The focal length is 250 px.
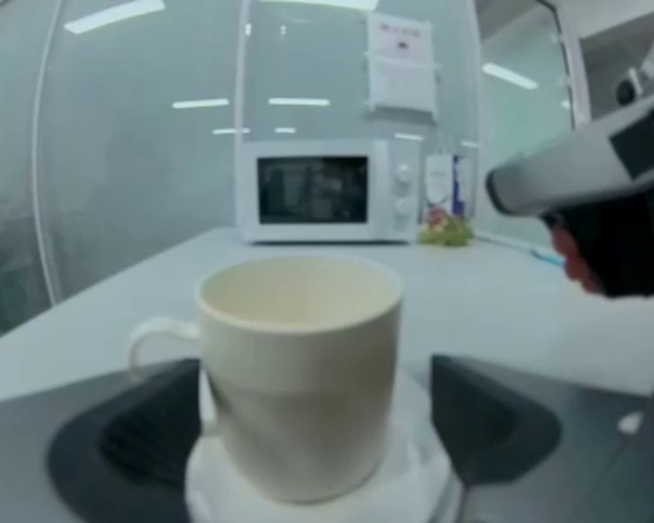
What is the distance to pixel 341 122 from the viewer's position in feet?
2.92

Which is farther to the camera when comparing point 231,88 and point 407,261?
point 231,88

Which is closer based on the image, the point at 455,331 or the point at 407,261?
the point at 455,331

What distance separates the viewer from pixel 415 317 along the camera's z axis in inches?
10.18

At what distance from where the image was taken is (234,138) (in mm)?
841

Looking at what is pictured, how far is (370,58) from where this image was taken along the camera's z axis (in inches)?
32.68

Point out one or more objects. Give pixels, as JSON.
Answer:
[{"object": "cup", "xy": [297, 369]}]

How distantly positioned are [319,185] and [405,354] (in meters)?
0.44

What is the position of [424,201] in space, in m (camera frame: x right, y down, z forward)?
(0.387, -0.234, 0.940)

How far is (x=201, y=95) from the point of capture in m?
0.78

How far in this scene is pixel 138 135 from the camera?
0.77m

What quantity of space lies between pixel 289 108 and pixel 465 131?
792 mm

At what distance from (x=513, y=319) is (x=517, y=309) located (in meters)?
0.03

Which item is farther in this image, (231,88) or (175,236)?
(175,236)

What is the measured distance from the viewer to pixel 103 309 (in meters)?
0.24

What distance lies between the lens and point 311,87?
835 mm

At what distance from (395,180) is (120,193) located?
3.427ft

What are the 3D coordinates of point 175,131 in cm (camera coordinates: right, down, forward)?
(-58.8, -49.4, 79.7)
